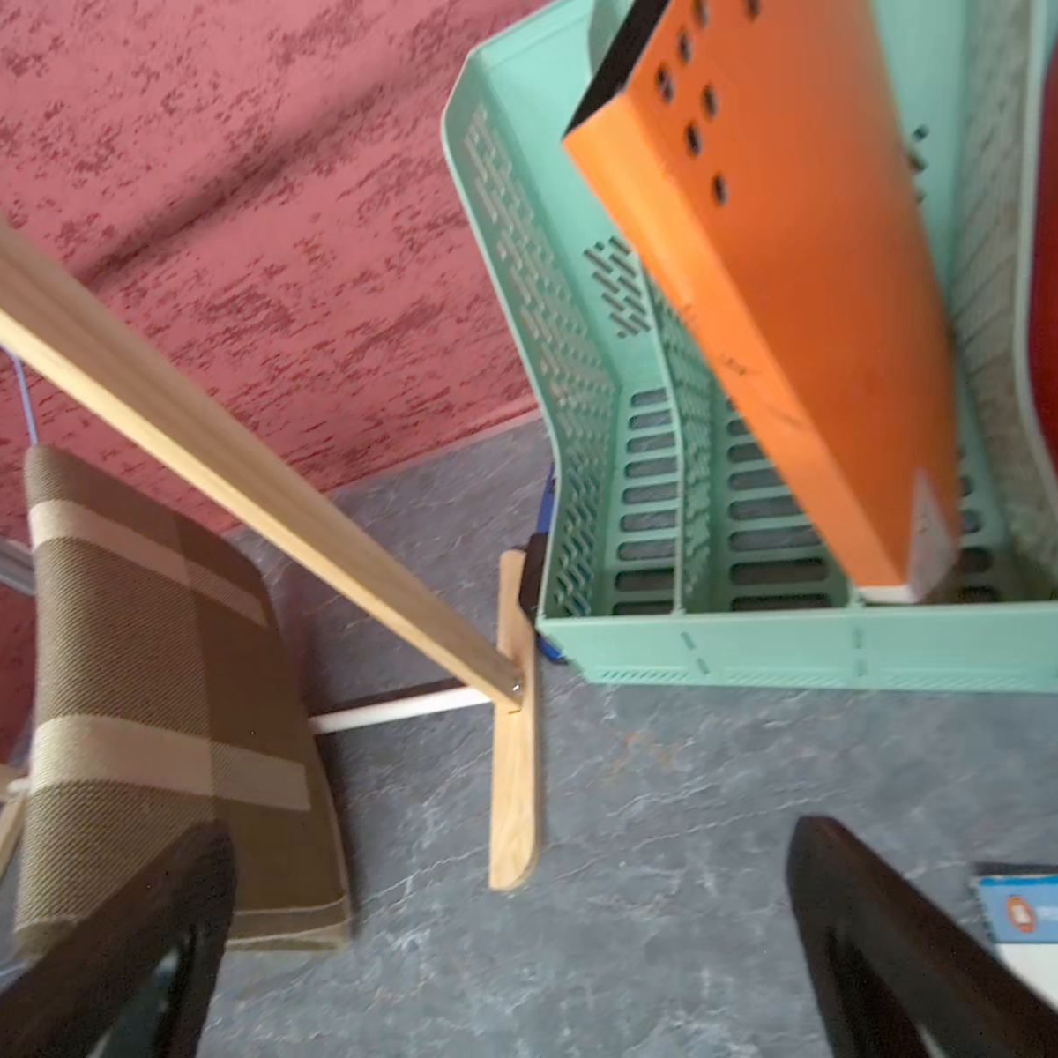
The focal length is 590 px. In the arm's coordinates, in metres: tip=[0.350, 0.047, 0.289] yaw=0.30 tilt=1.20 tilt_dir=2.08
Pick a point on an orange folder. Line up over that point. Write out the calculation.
Orange folder: pixel (733, 137)
Going straight down, the gripper lands at: (777, 980)
Error right in the picture ~ 0.074 m, ignoring height (the point only appears left of the landing spot because of the viewpoint)
Error up in the picture ~ 0.165 m
Picture right, in the arm's axes = (cos(yaw), sin(yaw)) = (cos(0.30), sin(0.30)) = (0.955, 0.296)
Picture up, in the arm's axes = (-sin(yaw), cos(yaw)) = (-0.296, 0.955)
Move = error right * picture right + error up * picture up = 0.074 * (0.955, 0.296) + 0.165 * (-0.296, 0.955) = (0.022, 0.179) m
New position = tip + move = (0.350, 0.047) + (0.022, 0.179) = (0.372, 0.226) m
Length of the move = sqrt(0.022**2 + 0.179**2) = 0.180 m
Already lined up (within 0.02 m)? 0.180 >= 0.02, so no
